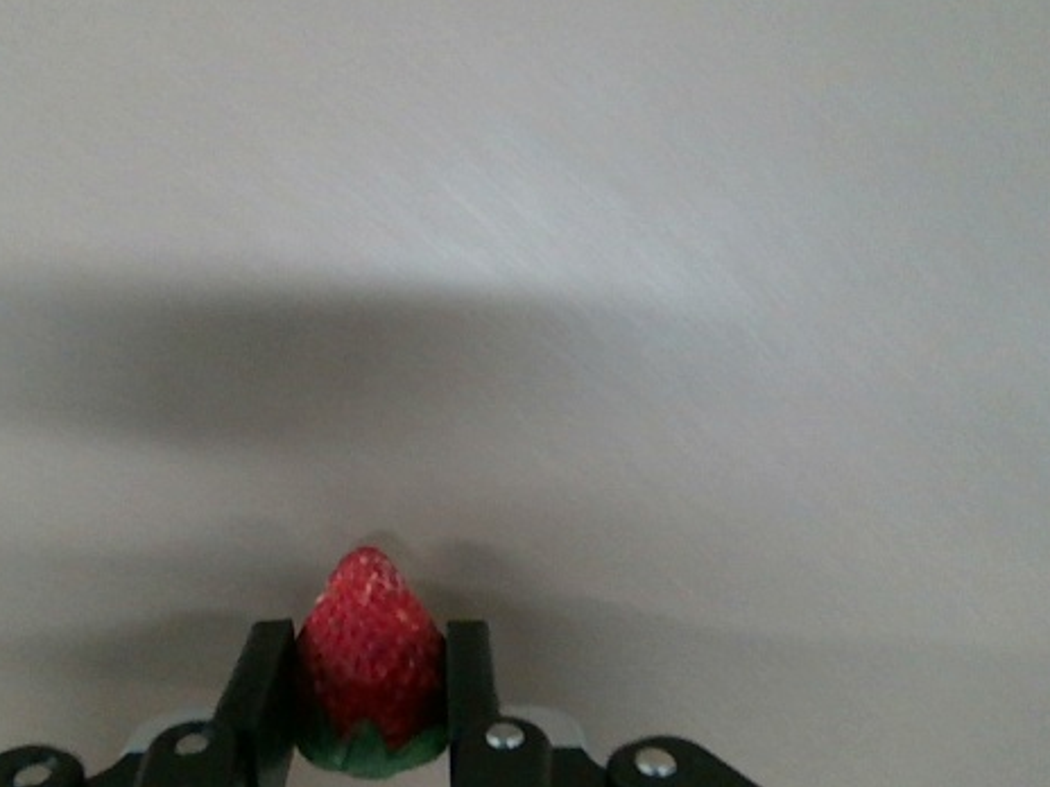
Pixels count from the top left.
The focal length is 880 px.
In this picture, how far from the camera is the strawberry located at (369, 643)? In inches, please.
About 5.9 inches.
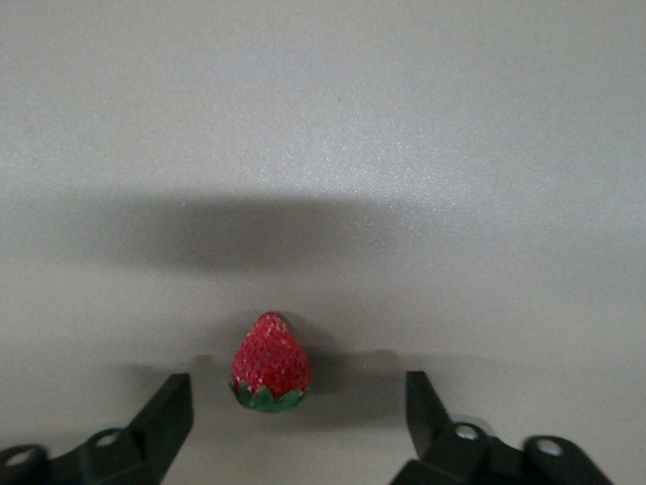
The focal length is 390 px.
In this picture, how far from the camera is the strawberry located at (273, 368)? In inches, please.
About 5.8 inches.
